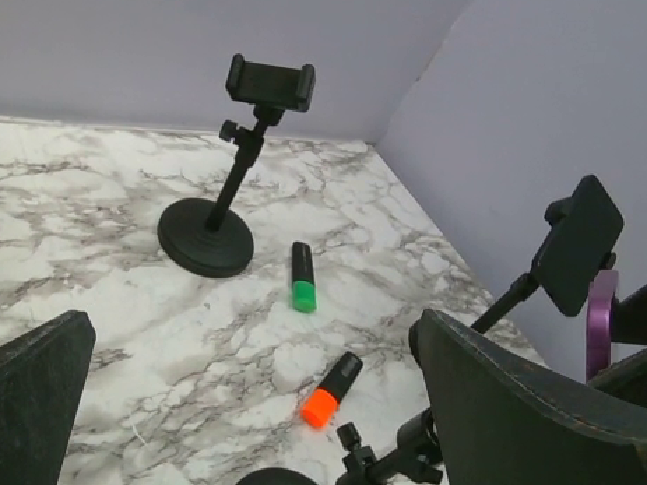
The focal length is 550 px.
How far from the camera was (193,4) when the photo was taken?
636 millimetres

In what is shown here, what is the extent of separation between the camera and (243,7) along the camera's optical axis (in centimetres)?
67.4

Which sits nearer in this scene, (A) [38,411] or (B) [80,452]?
(A) [38,411]

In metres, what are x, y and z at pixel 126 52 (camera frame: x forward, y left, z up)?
(0.638, 0.235, 0.226)

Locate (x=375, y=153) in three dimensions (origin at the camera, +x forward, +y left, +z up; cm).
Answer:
(98.6, -9.0, 15.8)

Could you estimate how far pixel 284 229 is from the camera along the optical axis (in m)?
0.706

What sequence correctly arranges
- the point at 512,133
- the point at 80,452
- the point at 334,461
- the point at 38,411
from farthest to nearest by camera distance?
the point at 512,133
the point at 334,461
the point at 80,452
the point at 38,411

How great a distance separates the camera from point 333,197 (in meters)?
0.816

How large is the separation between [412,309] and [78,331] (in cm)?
61.5

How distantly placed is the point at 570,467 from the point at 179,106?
0.737m

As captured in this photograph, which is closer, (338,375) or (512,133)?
(338,375)

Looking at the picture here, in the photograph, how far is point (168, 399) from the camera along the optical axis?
1.523 ft

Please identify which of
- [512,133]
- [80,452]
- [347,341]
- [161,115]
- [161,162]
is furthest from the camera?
[512,133]

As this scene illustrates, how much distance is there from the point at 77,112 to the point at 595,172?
2.211ft

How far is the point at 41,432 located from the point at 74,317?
3.0 cm

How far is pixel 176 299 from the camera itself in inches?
21.42

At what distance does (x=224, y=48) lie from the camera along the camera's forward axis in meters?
0.705

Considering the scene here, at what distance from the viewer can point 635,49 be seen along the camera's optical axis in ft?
2.311

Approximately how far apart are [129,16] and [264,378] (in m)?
0.428

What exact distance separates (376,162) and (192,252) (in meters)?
0.473

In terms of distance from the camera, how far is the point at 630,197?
71.9 centimetres

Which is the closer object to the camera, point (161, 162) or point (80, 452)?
point (80, 452)

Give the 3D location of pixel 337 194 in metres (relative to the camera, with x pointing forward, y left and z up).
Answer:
(0.829, -0.020, 0.071)
